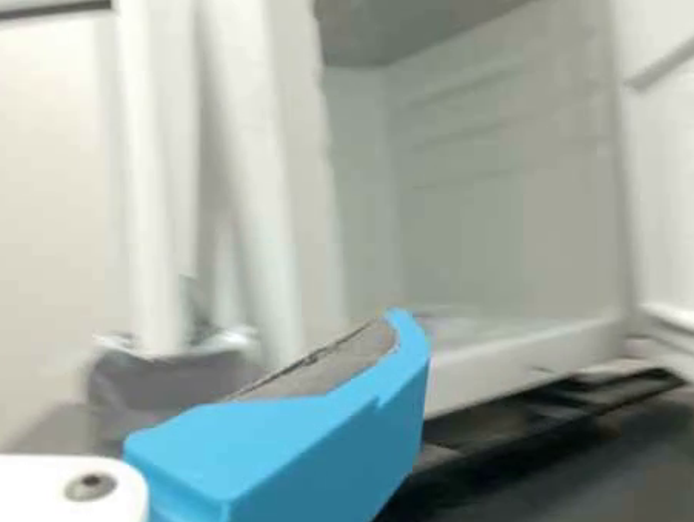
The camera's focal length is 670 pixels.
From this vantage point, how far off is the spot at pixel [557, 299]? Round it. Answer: 0.61 metres
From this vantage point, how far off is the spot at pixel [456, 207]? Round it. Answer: 0.70 metres
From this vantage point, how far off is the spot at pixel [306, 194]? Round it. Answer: 0.39 metres
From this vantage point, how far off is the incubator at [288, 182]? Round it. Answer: 0.39 metres
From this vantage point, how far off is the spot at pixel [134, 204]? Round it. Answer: 0.37 metres
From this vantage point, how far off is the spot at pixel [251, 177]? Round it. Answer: 0.42 metres
